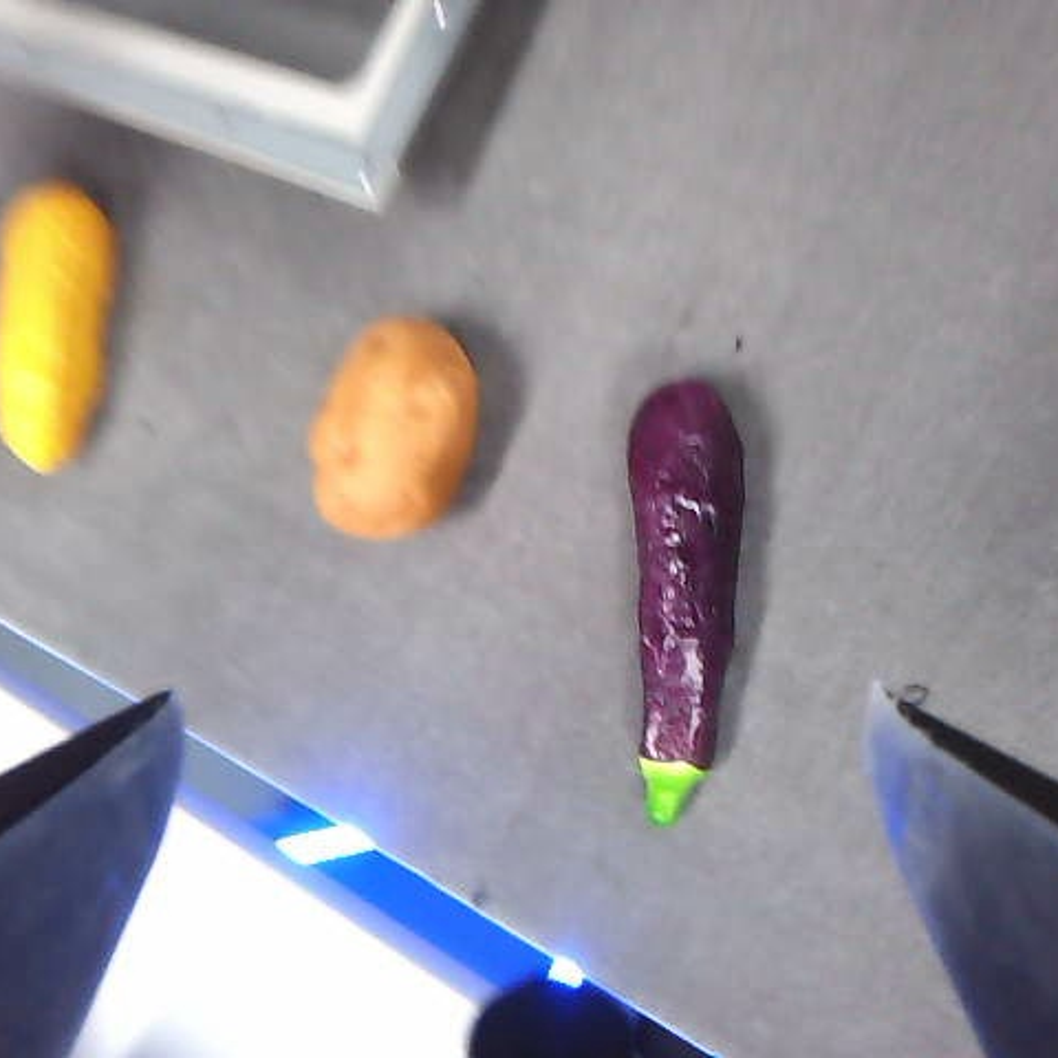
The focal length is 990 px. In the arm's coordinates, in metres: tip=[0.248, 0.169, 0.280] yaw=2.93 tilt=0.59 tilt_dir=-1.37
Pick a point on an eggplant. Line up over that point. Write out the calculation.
Eggplant: at (684, 441)
Where the gripper would land: (710, 705)
Gap right in the picture ~ -0.004 m
Gap up in the picture ~ 0.095 m
Picture right, in the arm's axes = (cos(yaw), sin(yaw)) = (cos(2.93), sin(2.93)) = (-0.978, 0.210)
Picture up, in the arm's axes = (-sin(yaw), cos(yaw)) = (-0.210, -0.978)
Move = gap right * picture right + gap up * picture up = -0.004 * (-0.978, 0.210) + 0.095 * (-0.210, -0.978) = (-0.016, -0.094) m
New position = tip + move = (0.248, 0.169) + (-0.016, -0.094) = (0.232, 0.075) m
Length of the move = sqrt((-0.016)**2 + (-0.094)**2) = 0.095 m
Lined up already (within 0.02 m)? 0.095 >= 0.02, so no
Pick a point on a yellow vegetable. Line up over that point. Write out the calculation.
Yellow vegetable: at (51, 296)
Where the gripper would land: (710, 705)
Gap right in the picture ~ -0.290 m
Gap up in the picture ~ 0.181 m
Picture right, in the arm's axes = (cos(yaw), sin(yaw)) = (cos(2.93), sin(2.93)) = (-0.978, 0.210)
Picture up, in the arm's axes = (-sin(yaw), cos(yaw)) = (-0.210, -0.978)
Move = gap right * picture right + gap up * picture up = -0.290 * (-0.978, 0.210) + 0.181 * (-0.210, -0.978) = (0.246, -0.238) m
New position = tip + move = (0.248, 0.169) + (0.246, -0.238) = (0.494, -0.069) m
Length of the move = sqrt(0.246**2 + (-0.238)**2) = 0.342 m
Lined up already (within 0.02 m)? 0.342 >= 0.02, so no
